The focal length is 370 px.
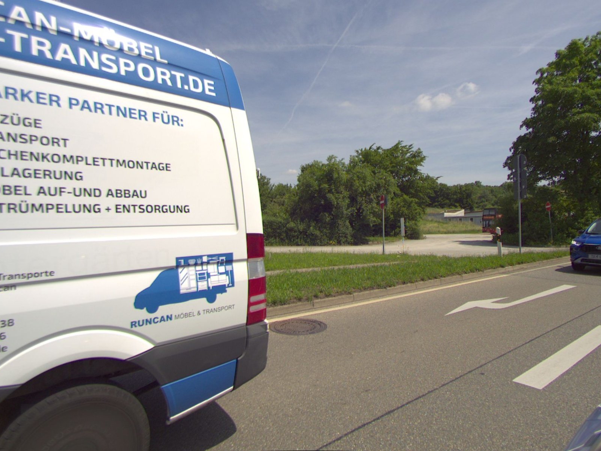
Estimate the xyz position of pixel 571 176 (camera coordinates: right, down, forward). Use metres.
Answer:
(18.40, -3.18, 24.73)

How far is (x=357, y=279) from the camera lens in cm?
782

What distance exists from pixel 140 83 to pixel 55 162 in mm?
632

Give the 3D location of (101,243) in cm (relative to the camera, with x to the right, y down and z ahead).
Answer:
(-101, 9, 193)

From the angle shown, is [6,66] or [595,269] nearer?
[6,66]

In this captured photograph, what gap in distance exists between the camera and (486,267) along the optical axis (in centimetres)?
1060

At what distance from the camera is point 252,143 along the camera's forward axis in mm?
2594

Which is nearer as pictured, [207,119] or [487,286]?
[207,119]

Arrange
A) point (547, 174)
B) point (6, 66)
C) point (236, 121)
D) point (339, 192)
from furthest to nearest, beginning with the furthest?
point (547, 174), point (339, 192), point (236, 121), point (6, 66)

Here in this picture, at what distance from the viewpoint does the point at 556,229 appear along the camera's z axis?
80.2 ft

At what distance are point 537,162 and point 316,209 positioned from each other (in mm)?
18291

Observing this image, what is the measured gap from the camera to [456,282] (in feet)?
29.9

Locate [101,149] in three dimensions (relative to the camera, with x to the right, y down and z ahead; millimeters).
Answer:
(-1041, -383, 1985)

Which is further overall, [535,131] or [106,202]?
[535,131]

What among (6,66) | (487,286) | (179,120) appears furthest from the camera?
(487,286)

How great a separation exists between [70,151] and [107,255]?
0.53 metres

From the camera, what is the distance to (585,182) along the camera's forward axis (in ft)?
81.9

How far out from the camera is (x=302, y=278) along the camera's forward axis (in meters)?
7.69

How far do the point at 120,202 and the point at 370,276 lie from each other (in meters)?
6.85

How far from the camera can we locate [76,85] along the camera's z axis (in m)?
1.96

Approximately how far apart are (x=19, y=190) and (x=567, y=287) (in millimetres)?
9927

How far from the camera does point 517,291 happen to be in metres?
7.92

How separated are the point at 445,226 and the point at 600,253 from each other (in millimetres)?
62343
